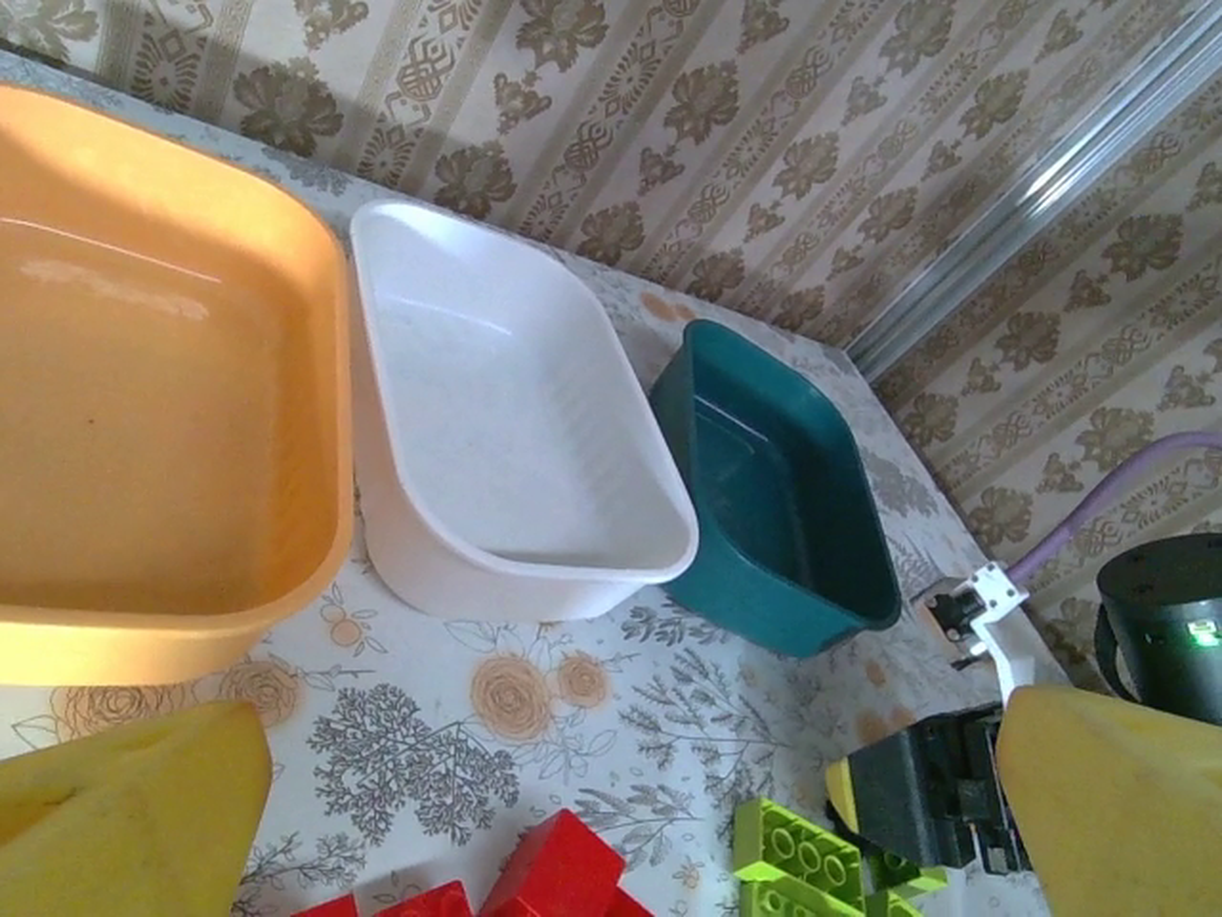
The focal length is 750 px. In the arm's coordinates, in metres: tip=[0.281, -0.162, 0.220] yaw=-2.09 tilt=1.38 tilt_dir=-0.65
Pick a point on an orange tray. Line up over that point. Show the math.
Orange tray: at (153, 440)
Going straight down, the gripper lands: below the picture
Error right in the picture ≈ -0.106 m
Error up in the picture ≈ 0.190 m
Picture right, in the arm's axes = (cos(yaw), sin(yaw)) = (cos(-2.09), sin(-2.09)) = (-0.496, -0.868)
Picture up, in the arm's axes = (-sin(yaw), cos(yaw)) = (0.868, -0.496)
Move = error right × picture right + error up × picture up = -0.106 × (-0.496, -0.868) + 0.190 × (0.868, -0.496) = (0.217, -0.002) m
Target = tip + move = (0.281, -0.162) + (0.217, -0.002) = (0.498, -0.164) m
Length of the move = √(0.217² + (-0.002)²) = 0.217 m
Lined up before the move (within 0.02 m)? 0.217 ≥ 0.02, so no
